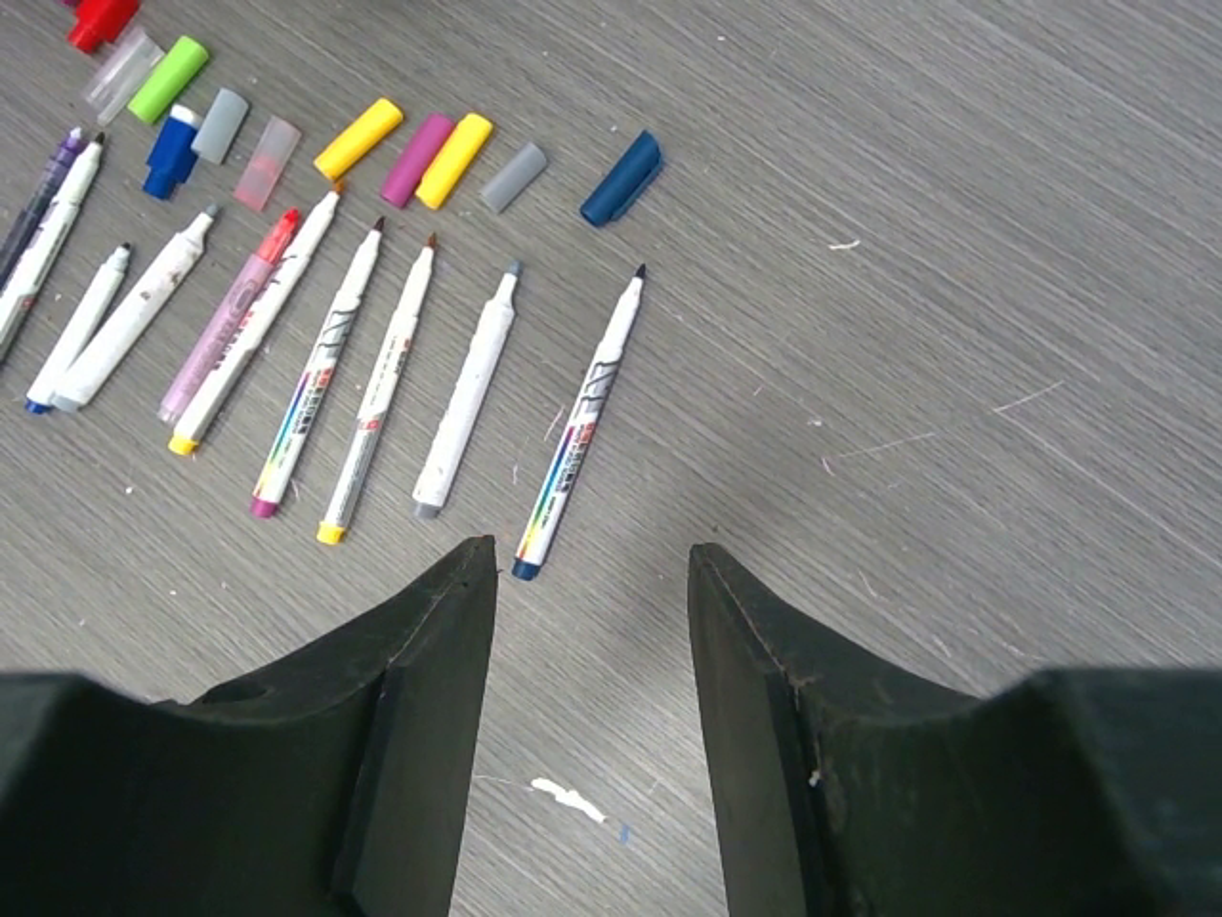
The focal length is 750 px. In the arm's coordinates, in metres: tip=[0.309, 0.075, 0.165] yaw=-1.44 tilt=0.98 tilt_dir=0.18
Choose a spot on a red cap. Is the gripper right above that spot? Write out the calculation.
Red cap: at (86, 37)
Spot straight below the gripper: (622, 552)
Error right in the picture ≈ -0.237 m
Error up in the picture ≈ 0.229 m
Picture right, in the arm's axes = (cos(yaw), sin(yaw)) = (cos(-1.44), sin(-1.44)) = (0.130, -0.991)
Picture up, in the arm's axes = (-sin(yaw), cos(yaw)) = (0.991, 0.130)
Move = error right × picture right + error up × picture up = -0.237 × (0.130, -0.991) + 0.229 × (0.991, 0.130) = (0.196, 0.265) m
New position = tip + move = (0.309, 0.075) + (0.196, 0.265) = (0.505, 0.340) m
Length of the move = √(0.196² + 0.265²) = 0.330 m
Lined up (within 0.02 m)? 0.330 ≥ 0.02, so no
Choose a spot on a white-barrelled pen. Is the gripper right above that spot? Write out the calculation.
White-barrelled pen: at (107, 277)
Spot straight below the gripper: (622, 552)
Error right in the picture ≈ -0.223 m
Error up in the picture ≈ 0.119 m
Picture right, in the arm's axes = (cos(yaw), sin(yaw)) = (cos(-1.44), sin(-1.44)) = (0.130, -0.991)
Picture up, in the arm's axes = (-sin(yaw), cos(yaw)) = (0.991, 0.130)
Move = error right × picture right + error up × picture up = -0.223 × (0.130, -0.991) + 0.119 × (0.991, 0.130) = (0.089, 0.236) m
New position = tip + move = (0.309, 0.075) + (0.089, 0.236) = (0.398, 0.311) m
Length of the move = √(0.089² + 0.236²) = 0.252 m
Lined up (within 0.02 m)? 0.252 ≥ 0.02, so no
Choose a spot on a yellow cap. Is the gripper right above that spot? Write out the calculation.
Yellow cap: at (472, 132)
Spot straight below the gripper: (622, 552)
Error right in the picture ≈ -0.060 m
Error up in the picture ≈ 0.172 m
Picture right, in the arm's axes = (cos(yaw), sin(yaw)) = (cos(-1.44), sin(-1.44)) = (0.130, -0.991)
Picture up, in the arm's axes = (-sin(yaw), cos(yaw)) = (0.991, 0.130)
Move = error right × picture right + error up × picture up = -0.060 × (0.130, -0.991) + 0.172 × (0.991, 0.130) = (0.163, 0.082) m
New position = tip + move = (0.309, 0.075) + (0.163, 0.082) = (0.472, 0.157) m
Length of the move = √(0.163² + 0.082²) = 0.182 m
Lined up (within 0.02 m)? 0.182 ≥ 0.02, so no
